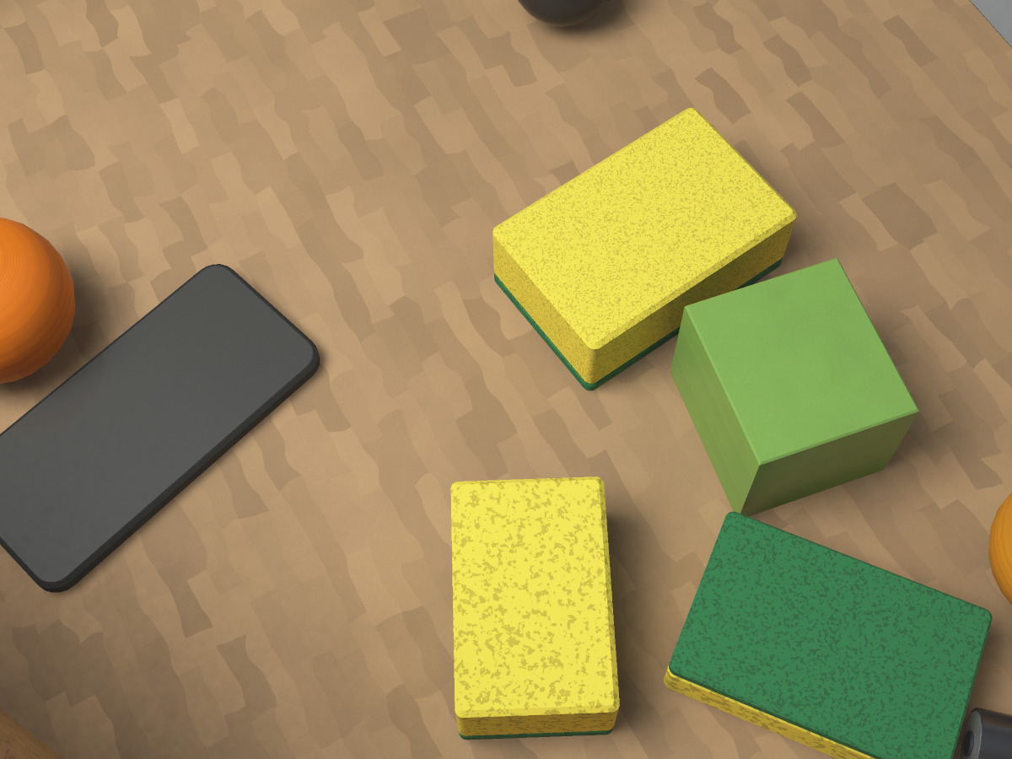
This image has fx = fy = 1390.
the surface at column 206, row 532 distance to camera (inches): 21.4
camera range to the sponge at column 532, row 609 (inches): 19.3
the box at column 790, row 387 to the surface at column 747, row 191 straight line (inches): 3.9
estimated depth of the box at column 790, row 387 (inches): 20.0
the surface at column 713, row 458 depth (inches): 21.7
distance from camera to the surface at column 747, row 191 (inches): 22.2
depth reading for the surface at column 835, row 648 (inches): 19.5
